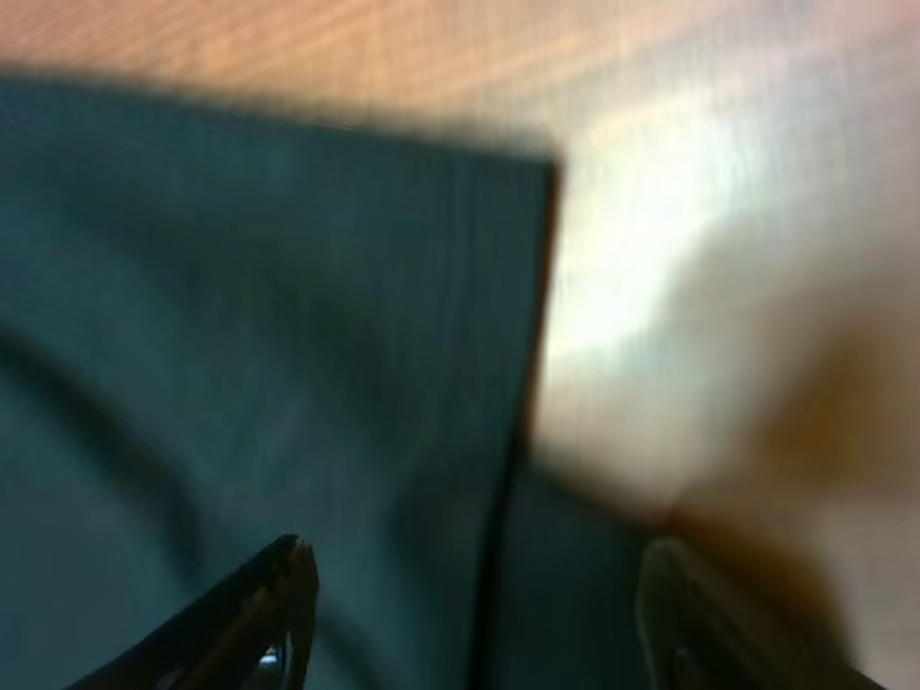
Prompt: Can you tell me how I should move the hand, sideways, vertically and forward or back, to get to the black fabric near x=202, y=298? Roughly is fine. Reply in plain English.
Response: You'd move 80 mm left, 8 mm up and 97 mm forward.

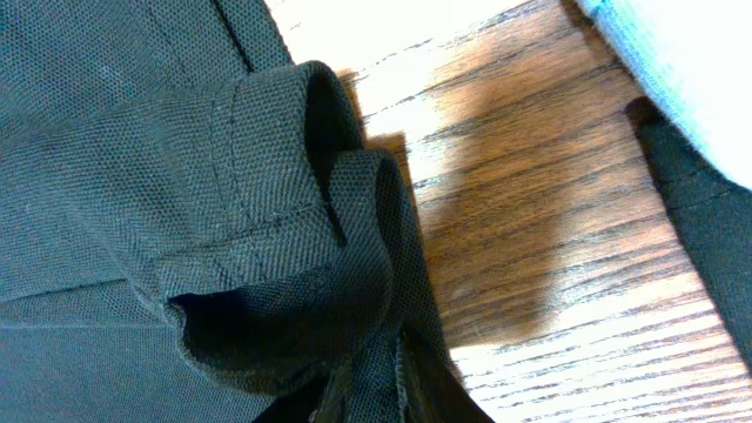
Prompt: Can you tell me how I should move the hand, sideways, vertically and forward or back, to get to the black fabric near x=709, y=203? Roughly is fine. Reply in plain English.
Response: You'd move 64 mm right, 43 mm up and 6 mm back.

